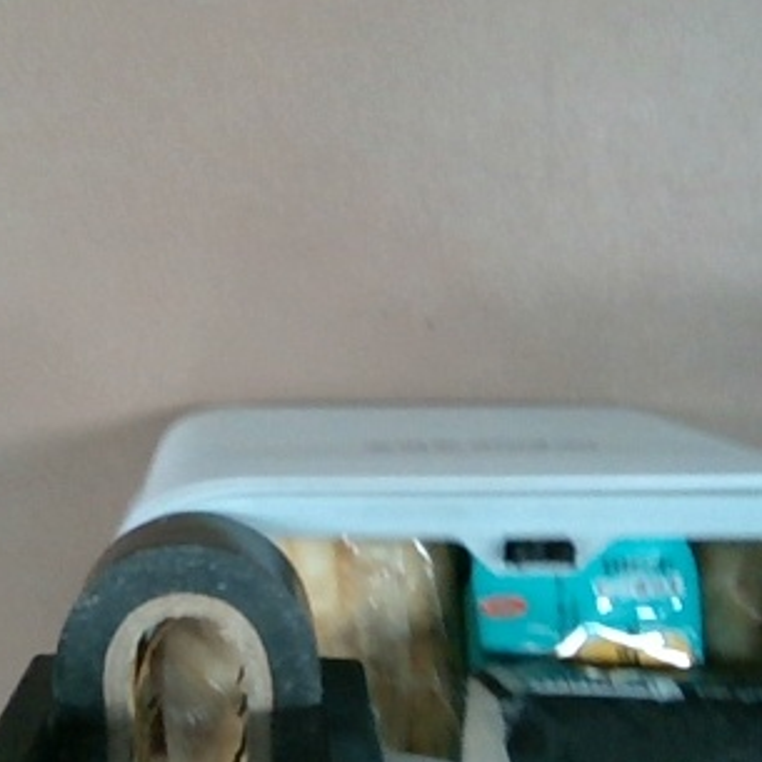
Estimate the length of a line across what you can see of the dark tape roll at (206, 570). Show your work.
Real size ≈ 3.6 cm
Edge pixels: (66, 737), (320, 717)
Size in pixels = √((320 - 66)² + (737 - 717)²) = 255 px
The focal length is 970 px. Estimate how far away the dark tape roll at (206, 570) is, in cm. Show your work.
Depth = focal length · real size / size in pixels = 970 · 3.6 / 255 = 13.7 cm
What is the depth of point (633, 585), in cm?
19.5
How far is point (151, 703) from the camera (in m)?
0.144
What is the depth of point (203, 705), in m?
0.146
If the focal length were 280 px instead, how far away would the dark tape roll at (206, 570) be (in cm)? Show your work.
Depth = focal length · real size / size in pixels = 280 · 3.6 / 255 = 4.0 cm
